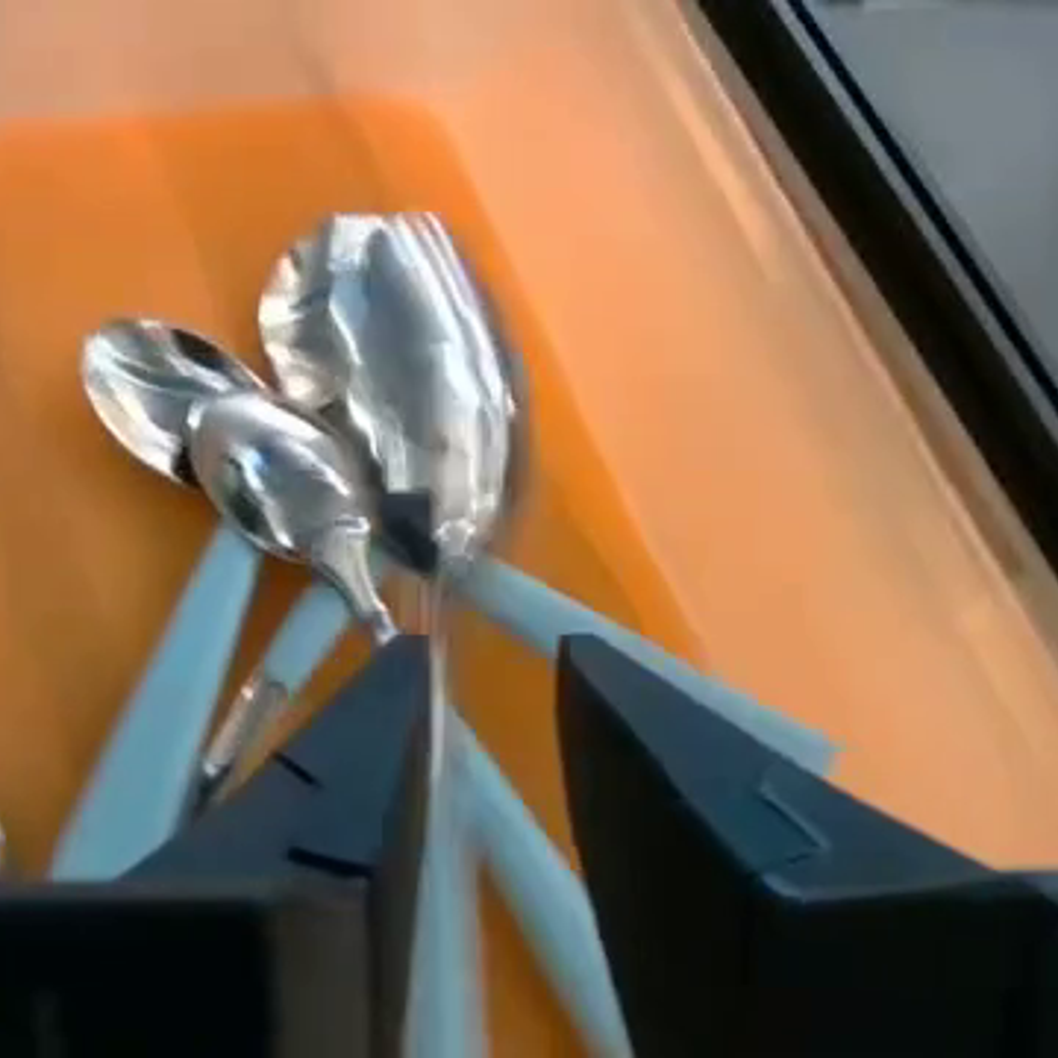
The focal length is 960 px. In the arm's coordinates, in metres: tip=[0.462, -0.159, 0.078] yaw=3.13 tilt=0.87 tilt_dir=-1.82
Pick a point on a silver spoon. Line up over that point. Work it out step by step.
Silver spoon: pixel (407, 371)
Where the gripper would land: (372, 818)
Error right in the image ≈ -0.006 m (measured parallel to the ground, though from here the point appears right of the landing spot)
Error up in the image ≈ 0.069 m
Image right, in the arm's axes = (cos(yaw), sin(yaw)) = (cos(3.13), sin(3.13)) = (-1.000, 0.012)
Image up, in the arm's axes = (-sin(yaw), cos(yaw)) = (-0.012, -1.000)
Move = error right * image right + error up * image up = -0.006 * (-1.000, 0.012) + 0.069 * (-0.012, -1.000) = (0.005, -0.069) m
Target = tip + move = (0.462, -0.159) + (0.005, -0.069) = (0.467, -0.228) m
Length of the move = sqrt(0.005^2 + (-0.069)^2) = 0.069 m
Lined up already (within 0.02 m)? 0.069 >= 0.02, so no
